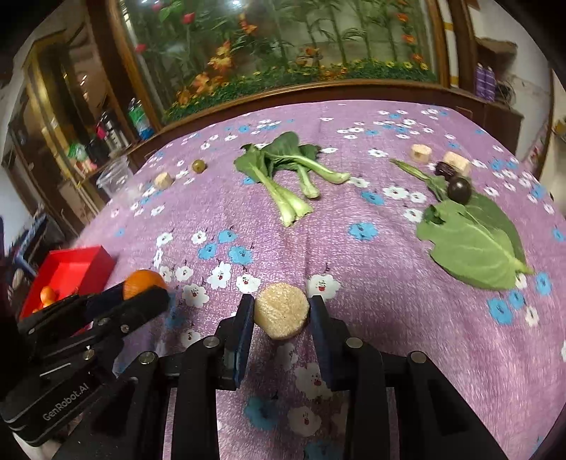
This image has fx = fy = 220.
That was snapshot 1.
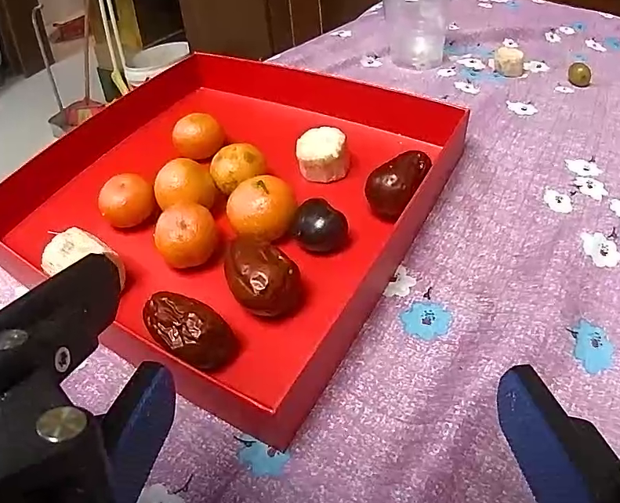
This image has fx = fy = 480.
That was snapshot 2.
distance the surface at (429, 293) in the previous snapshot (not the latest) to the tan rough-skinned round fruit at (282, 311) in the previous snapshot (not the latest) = 101 millimeters
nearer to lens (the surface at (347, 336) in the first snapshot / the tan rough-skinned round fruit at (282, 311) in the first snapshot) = the surface at (347, 336) in the first snapshot
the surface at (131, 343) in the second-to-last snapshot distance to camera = 145 millimeters
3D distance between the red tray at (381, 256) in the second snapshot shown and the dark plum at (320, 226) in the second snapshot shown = 44 millimeters
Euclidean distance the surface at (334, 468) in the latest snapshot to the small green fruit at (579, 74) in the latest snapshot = 412 millimeters
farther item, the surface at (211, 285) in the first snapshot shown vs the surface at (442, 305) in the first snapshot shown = the surface at (211, 285) in the first snapshot shown
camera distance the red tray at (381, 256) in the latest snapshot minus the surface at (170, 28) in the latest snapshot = -1816 millimeters
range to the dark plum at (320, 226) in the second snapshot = 239 millimeters
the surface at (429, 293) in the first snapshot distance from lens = 120 millimeters
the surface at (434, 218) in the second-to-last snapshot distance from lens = 150 millimeters
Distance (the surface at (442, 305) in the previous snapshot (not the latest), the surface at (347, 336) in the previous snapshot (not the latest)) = 84 millimeters
